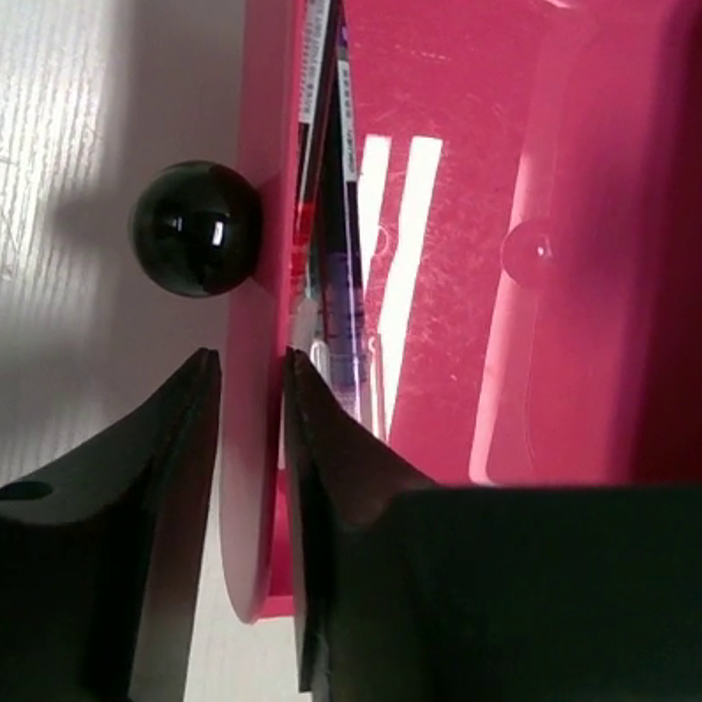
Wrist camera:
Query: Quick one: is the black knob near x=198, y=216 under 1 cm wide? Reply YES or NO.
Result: NO.
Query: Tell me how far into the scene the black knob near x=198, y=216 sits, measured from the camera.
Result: Maybe 5.6 in.
